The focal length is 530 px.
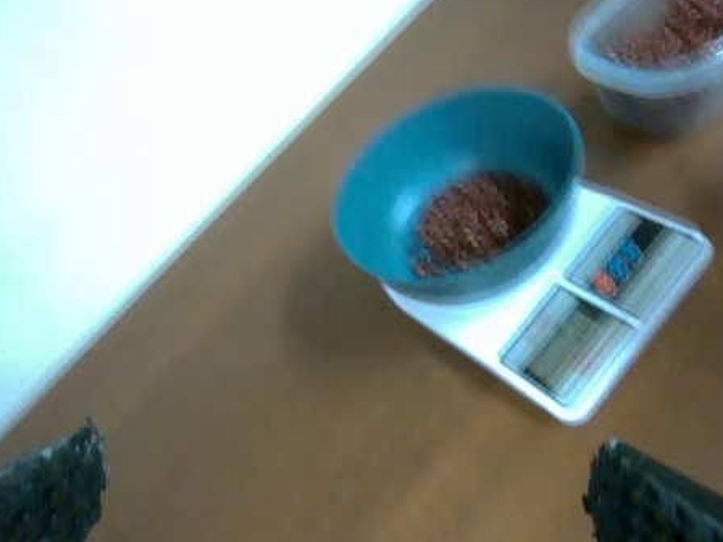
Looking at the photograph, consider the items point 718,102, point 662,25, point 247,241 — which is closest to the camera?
point 718,102

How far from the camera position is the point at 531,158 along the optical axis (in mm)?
383

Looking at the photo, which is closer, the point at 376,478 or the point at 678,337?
the point at 678,337

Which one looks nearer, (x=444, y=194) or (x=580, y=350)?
(x=580, y=350)

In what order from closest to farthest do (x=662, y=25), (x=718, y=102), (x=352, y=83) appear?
(x=718, y=102)
(x=662, y=25)
(x=352, y=83)

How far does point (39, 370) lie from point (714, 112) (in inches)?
27.96

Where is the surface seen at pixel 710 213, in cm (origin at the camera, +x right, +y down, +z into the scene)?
(23.9, -3.9, 35.9)

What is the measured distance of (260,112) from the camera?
2.078ft

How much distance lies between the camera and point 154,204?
0.602 meters

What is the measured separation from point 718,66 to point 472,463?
0.984ft

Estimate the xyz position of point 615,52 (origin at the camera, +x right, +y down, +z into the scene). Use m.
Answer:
(0.205, -0.177, 0.425)

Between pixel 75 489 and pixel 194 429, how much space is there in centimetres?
40.2

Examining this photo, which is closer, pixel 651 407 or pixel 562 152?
pixel 651 407

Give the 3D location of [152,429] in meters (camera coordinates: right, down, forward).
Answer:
(-0.196, 0.149, 0.484)

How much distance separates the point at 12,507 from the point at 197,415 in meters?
0.422

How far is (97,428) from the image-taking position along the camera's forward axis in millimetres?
522

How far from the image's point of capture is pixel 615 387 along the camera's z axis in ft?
1.057

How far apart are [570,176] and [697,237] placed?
100 millimetres

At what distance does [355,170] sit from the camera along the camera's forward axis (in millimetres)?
399

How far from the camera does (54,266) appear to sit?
56.4 cm

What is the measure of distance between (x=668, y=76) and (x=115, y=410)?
55.6 centimetres

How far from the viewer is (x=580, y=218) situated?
37.6 cm

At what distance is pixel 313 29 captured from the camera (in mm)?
632
